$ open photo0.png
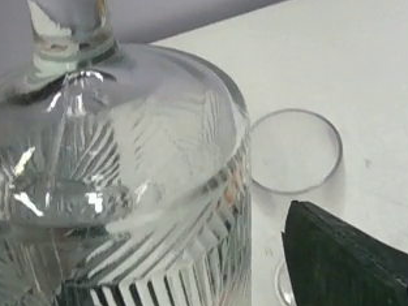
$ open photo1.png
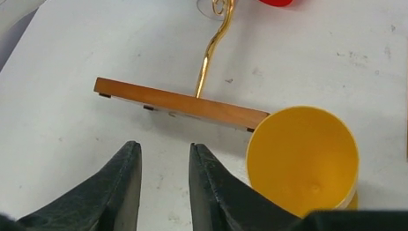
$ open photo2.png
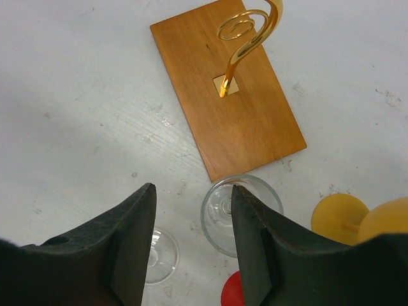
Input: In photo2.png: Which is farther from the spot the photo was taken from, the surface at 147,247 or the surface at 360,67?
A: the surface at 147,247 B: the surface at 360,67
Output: B
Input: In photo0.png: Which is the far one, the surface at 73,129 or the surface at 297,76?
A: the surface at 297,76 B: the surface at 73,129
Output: A
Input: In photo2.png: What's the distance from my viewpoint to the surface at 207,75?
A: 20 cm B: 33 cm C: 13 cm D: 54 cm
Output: B
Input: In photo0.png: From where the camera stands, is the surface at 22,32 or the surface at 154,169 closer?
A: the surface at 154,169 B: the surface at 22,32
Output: A
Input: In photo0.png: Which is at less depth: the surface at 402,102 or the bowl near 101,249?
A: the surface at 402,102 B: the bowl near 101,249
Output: B
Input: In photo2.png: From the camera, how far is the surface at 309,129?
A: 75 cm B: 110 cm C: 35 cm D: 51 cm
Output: C
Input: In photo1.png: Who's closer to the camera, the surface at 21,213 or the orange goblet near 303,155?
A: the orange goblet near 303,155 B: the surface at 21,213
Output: A
